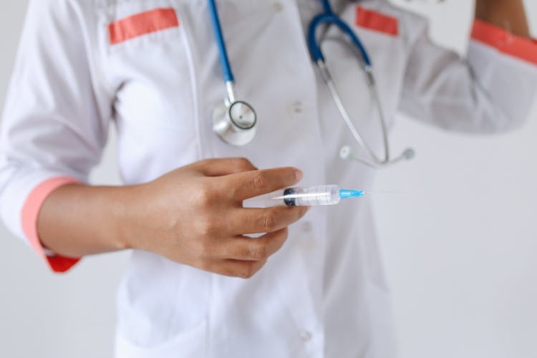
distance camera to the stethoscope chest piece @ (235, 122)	72 cm
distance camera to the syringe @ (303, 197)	68 cm
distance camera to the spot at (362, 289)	88 cm
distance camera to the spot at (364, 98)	85 cm
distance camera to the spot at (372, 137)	86 cm
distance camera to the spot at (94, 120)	81 cm
